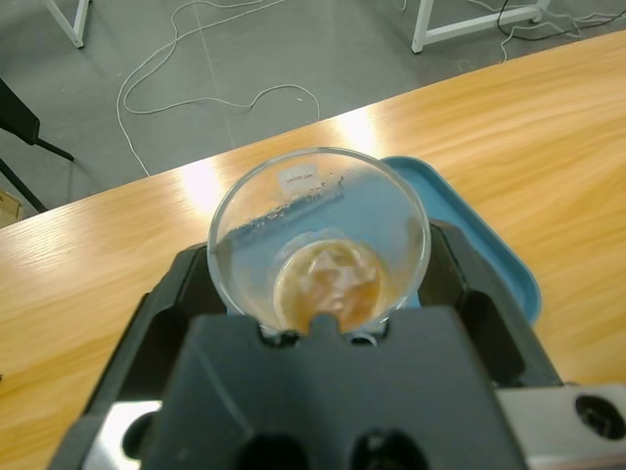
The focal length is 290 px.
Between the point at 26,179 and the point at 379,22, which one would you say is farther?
the point at 379,22

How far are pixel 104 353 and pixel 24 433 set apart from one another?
0.076 metres

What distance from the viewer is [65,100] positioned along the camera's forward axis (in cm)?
159.6

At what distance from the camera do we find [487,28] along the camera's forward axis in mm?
1491

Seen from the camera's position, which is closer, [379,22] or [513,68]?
[513,68]

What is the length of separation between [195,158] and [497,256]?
136.1 centimetres

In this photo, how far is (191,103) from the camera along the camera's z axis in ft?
4.825

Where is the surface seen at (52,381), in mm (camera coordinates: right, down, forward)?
(-201, 96, 213)

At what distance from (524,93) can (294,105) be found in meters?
1.267

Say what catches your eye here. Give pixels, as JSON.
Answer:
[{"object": "coffee", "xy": [331, 282]}]

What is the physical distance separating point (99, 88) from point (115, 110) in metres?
0.263

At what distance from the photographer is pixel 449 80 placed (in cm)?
30.9

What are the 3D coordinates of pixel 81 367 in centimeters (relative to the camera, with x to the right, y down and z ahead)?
(-17.9, 8.6, 21.6)

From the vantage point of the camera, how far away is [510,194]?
0.245 m

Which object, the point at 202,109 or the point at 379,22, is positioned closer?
the point at 202,109

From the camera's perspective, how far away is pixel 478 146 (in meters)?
0.269

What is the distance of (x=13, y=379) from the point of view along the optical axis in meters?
0.216

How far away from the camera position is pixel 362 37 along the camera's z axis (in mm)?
1565
